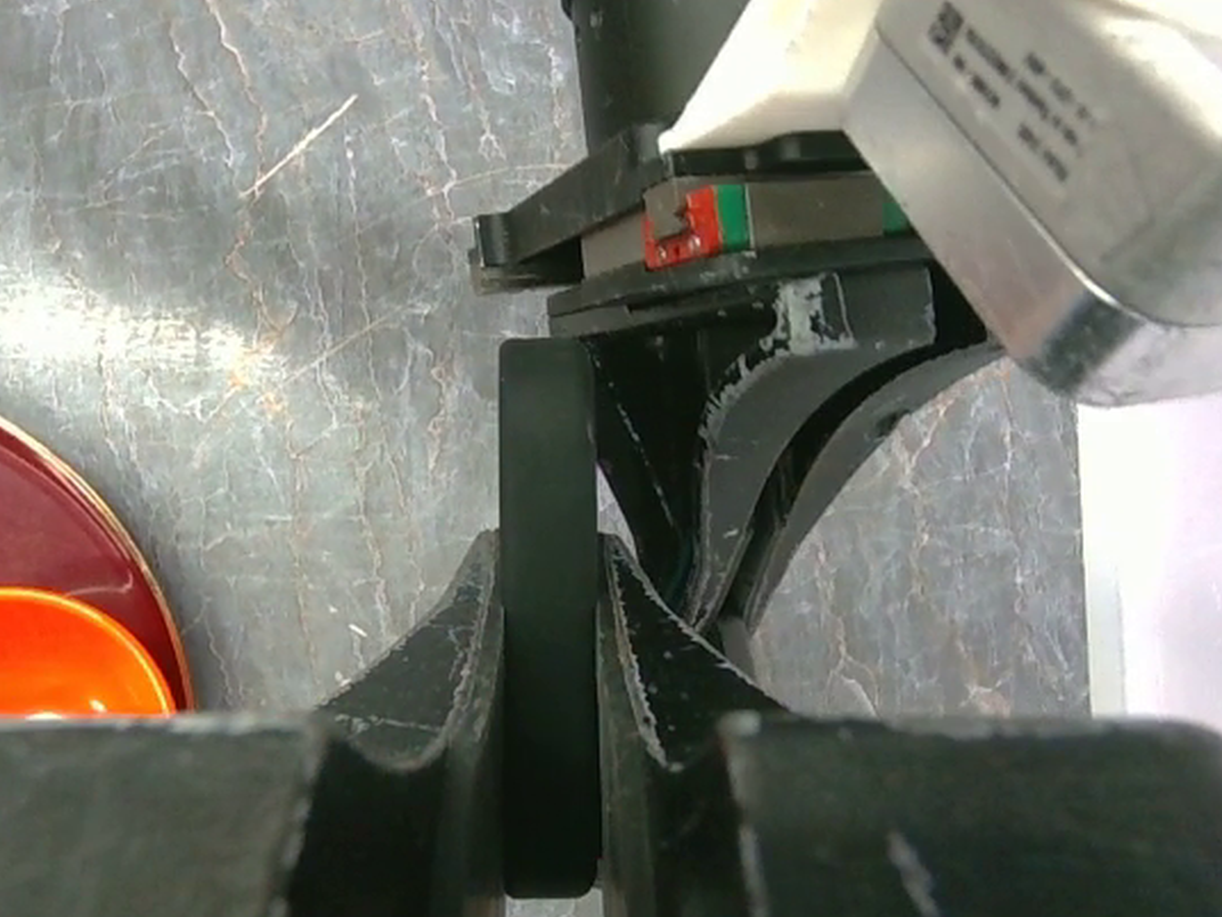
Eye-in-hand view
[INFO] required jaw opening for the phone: 1.1 cm
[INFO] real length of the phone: 6.9 cm
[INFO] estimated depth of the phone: 11.3 cm
